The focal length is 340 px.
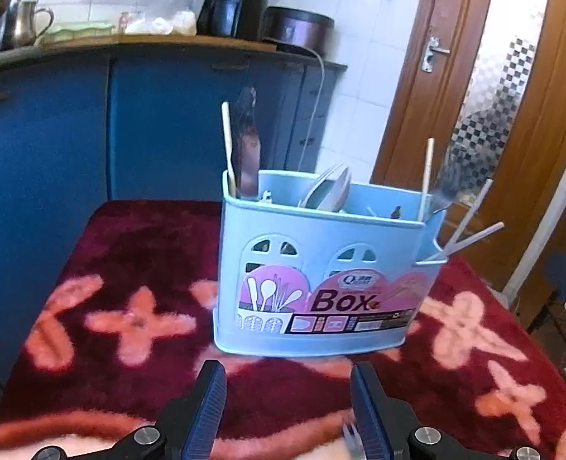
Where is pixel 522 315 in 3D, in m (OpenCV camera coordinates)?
(1.063, 0.339, 1.229)

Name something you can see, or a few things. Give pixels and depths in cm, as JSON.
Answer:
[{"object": "dark red flowered blanket", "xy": [131, 255], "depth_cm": 37.0}]

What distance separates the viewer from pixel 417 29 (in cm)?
128.1

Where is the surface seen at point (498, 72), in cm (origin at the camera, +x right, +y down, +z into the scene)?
(93.0, -73.8, 119.5)

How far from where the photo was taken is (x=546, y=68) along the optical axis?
1.07m

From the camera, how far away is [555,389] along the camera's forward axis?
0.27 meters

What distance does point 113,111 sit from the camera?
1.867ft

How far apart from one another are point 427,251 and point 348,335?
0.11 meters

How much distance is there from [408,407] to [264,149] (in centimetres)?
116.9

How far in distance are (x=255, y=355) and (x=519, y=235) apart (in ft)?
5.27

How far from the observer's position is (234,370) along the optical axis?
0.26m

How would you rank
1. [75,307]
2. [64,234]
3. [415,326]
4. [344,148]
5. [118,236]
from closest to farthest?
1. [75,307]
2. [415,326]
3. [118,236]
4. [64,234]
5. [344,148]

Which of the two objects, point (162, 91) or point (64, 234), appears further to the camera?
point (162, 91)

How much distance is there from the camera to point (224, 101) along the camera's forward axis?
86.9cm

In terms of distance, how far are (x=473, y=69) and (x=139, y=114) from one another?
4.472 ft

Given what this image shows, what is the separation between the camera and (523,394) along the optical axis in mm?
260

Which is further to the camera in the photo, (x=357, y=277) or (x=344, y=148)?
(x=344, y=148)

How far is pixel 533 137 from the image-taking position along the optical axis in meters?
1.21
